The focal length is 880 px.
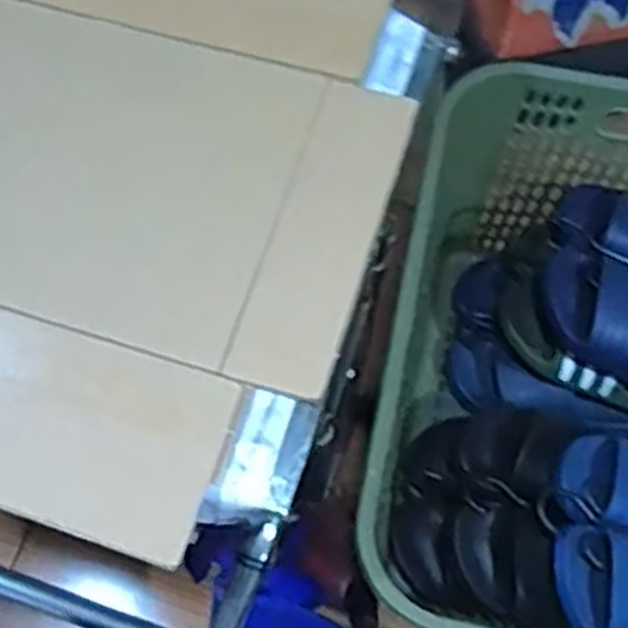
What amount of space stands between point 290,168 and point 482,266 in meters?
0.526

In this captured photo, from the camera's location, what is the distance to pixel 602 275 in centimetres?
90.7

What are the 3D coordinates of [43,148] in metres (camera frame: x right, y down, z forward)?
(-0.210, -0.128, 0.673)

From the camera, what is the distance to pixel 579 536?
820 millimetres

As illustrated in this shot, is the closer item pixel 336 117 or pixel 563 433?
pixel 336 117

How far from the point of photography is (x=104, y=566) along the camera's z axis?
60.10 inches

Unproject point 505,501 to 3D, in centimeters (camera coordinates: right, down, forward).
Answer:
(19.2, 18.9, 89.6)

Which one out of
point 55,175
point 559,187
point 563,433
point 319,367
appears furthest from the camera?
point 559,187

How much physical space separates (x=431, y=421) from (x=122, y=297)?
1.708ft

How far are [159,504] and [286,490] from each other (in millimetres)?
83

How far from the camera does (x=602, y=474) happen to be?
0.867 meters

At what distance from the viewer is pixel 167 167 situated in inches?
25.96

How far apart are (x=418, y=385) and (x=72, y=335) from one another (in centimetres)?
55.5

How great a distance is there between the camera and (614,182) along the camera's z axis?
3.273ft

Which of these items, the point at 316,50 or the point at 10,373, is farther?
the point at 316,50

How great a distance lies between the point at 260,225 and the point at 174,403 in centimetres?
14.3

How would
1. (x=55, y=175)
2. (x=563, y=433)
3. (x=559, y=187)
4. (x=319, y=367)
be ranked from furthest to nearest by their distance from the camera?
(x=559, y=187)
(x=563, y=433)
(x=55, y=175)
(x=319, y=367)

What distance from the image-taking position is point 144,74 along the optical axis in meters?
0.695

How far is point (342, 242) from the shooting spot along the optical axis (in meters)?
0.626

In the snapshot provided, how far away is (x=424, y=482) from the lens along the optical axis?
0.990 m

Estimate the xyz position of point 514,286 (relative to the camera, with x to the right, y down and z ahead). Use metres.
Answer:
(0.232, -0.031, 1.046)

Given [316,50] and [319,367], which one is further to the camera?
[316,50]

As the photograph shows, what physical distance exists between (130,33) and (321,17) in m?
0.154
